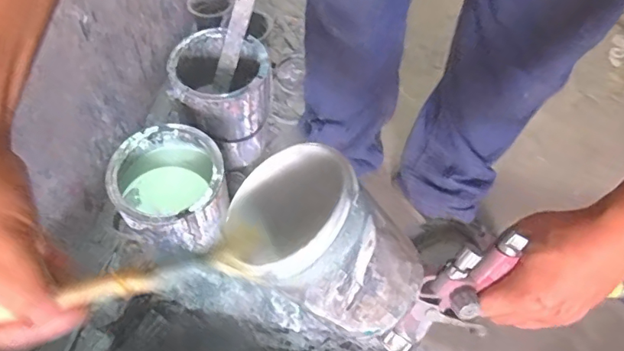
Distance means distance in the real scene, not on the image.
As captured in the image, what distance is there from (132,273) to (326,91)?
48.3 centimetres

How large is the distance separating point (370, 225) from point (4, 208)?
19.6 centimetres

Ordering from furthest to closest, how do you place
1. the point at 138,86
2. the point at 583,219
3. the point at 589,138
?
the point at 589,138
the point at 138,86
the point at 583,219

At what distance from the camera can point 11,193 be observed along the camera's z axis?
21.5 centimetres

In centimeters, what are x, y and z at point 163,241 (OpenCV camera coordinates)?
(-21.6, 9.5, 67.9)

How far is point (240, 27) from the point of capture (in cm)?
82.3

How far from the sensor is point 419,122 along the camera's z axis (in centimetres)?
82.0

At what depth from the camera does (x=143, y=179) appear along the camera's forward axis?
725 mm

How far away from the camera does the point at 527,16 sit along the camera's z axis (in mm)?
567

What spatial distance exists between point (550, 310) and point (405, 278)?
128 mm

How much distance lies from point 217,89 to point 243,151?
0.122 meters

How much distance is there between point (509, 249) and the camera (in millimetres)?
380

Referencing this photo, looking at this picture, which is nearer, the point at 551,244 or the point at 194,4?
the point at 551,244

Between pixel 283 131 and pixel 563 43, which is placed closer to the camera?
pixel 563 43

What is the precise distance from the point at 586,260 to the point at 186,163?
21.73 inches

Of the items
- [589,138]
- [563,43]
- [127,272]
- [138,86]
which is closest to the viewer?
[127,272]

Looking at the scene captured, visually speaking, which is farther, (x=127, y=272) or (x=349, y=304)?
(x=349, y=304)

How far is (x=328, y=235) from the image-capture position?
0.873ft

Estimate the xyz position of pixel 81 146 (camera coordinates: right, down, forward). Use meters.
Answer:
(-0.375, -0.047, 0.748)

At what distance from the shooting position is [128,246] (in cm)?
82.0

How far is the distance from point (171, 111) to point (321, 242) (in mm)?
800

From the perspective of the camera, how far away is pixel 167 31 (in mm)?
992

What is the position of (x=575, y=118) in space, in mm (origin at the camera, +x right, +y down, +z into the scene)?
(559, -122, 1113)
